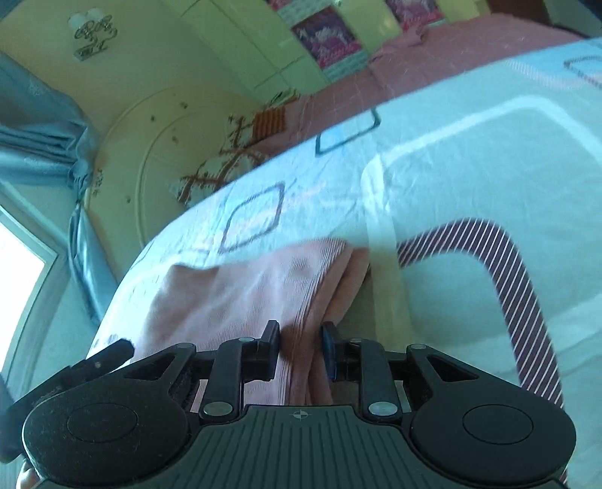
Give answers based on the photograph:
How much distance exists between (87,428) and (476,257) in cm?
21.2

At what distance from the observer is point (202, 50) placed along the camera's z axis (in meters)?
1.609

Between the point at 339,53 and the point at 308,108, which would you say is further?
the point at 339,53

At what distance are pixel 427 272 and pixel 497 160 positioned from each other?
0.129 metres

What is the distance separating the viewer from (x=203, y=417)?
0.054 meters

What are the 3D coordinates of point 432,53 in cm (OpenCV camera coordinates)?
(60.1, -94.4, 92.2)

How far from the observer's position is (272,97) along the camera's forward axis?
207.9 centimetres

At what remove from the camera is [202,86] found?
1480mm

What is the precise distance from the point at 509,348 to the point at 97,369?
0.884 feet

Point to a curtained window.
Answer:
(39,155)

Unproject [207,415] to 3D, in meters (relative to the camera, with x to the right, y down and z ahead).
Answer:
(-0.021, 0.035, 0.054)

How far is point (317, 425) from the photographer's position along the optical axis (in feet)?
0.173

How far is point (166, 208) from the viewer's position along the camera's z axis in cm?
104.5

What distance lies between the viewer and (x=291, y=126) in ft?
4.632

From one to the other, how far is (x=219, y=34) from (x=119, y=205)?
1753mm

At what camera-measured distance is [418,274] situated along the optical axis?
0.614ft

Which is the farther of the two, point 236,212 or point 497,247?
point 236,212

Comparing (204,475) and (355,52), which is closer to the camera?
(204,475)
